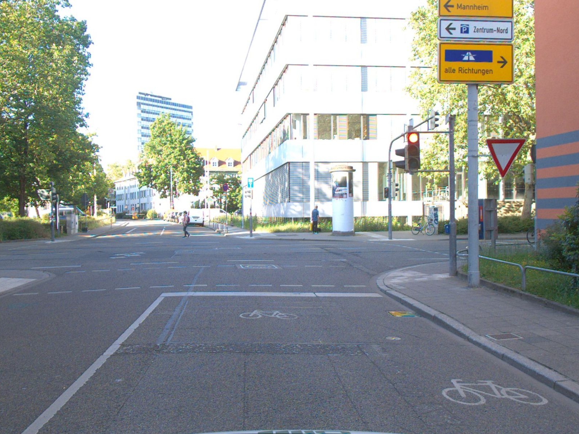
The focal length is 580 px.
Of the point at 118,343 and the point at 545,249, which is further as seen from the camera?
the point at 545,249

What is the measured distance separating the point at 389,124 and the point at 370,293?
126 ft

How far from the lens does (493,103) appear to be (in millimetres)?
35551

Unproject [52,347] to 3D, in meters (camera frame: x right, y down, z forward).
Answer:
(-2.85, 1.50, 6.94)

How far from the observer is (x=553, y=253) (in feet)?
38.8

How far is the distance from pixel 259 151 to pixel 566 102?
5462 centimetres

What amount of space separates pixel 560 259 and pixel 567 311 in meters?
2.10

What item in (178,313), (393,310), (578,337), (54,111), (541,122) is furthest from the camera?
(54,111)

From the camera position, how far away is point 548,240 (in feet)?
39.0

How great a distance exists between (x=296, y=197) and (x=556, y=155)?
3132 centimetres

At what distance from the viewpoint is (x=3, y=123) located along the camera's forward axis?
3232 cm

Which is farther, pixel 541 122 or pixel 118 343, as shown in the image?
pixel 541 122

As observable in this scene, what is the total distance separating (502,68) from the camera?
11302 mm

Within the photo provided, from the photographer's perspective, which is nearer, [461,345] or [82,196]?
[461,345]

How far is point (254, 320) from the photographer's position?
27.8 ft

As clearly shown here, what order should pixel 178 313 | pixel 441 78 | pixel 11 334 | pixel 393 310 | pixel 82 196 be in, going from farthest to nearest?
pixel 82 196 > pixel 441 78 > pixel 393 310 > pixel 178 313 > pixel 11 334

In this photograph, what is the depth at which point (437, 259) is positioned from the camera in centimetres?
1910

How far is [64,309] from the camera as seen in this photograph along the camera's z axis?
9.99 m

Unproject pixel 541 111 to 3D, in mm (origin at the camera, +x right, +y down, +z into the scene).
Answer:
(7375, -2952, 17310)

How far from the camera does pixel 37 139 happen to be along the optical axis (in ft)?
124

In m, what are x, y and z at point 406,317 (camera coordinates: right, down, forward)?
(1.84, 1.50, 9.23)

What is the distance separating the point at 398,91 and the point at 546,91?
3213 cm

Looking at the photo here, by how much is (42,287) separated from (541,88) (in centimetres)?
1457
